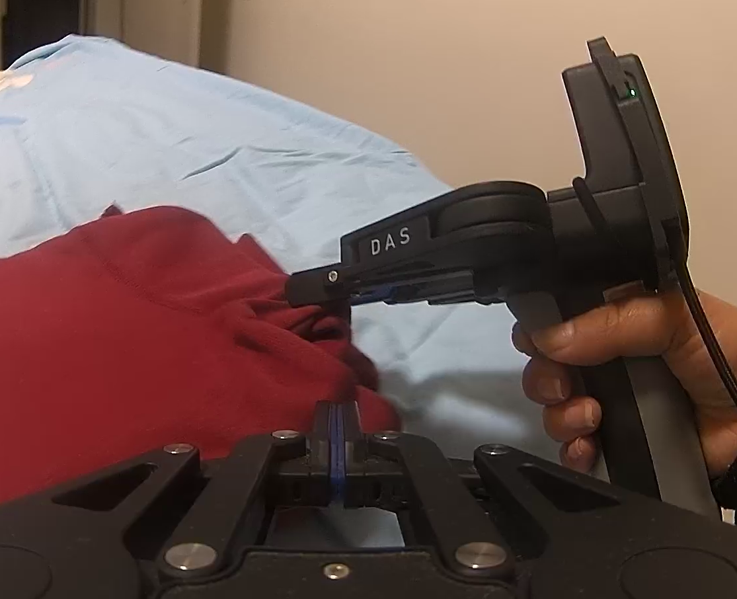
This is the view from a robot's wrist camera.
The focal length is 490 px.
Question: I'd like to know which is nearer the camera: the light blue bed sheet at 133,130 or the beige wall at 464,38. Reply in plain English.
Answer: The light blue bed sheet is the nearer one.

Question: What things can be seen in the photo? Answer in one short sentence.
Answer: There is a dark red cloth, a light blue sheet, two black grippers, a hand and a beige wall.

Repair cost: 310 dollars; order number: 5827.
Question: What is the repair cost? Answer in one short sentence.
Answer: The repair cost is 310 dollars.

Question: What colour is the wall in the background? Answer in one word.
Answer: Beige

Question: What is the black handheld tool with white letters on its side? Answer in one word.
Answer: Gripper

